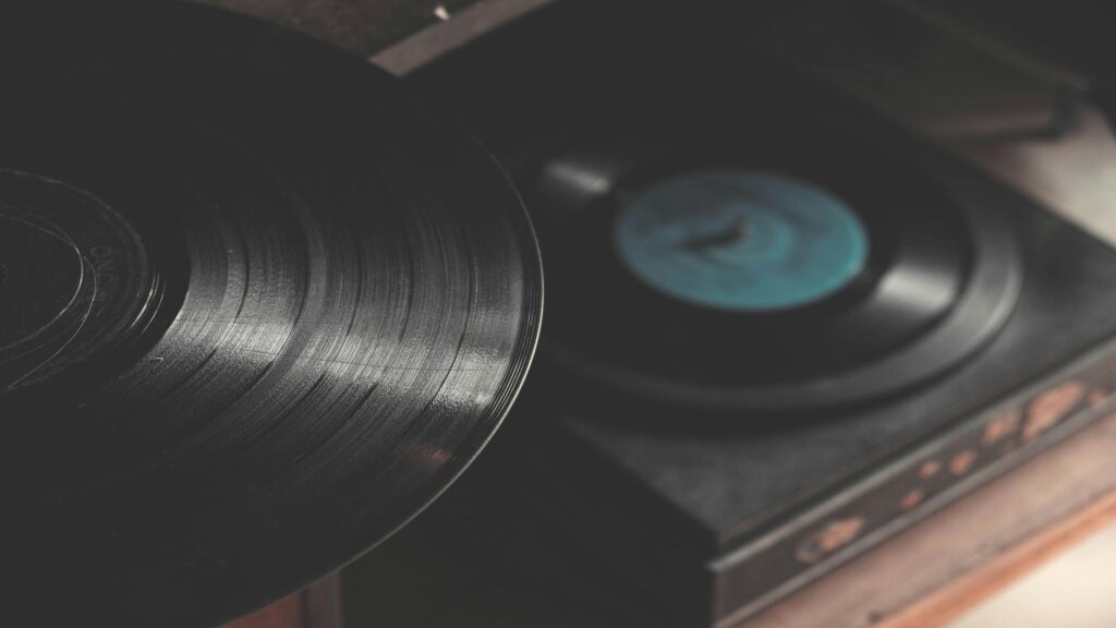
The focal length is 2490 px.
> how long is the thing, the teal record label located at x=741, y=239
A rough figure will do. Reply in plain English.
Probably 9 centimeters.
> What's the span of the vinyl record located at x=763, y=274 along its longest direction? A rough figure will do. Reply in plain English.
17 centimeters.
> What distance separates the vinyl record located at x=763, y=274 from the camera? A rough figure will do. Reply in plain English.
Somewhere near 89 centimeters.
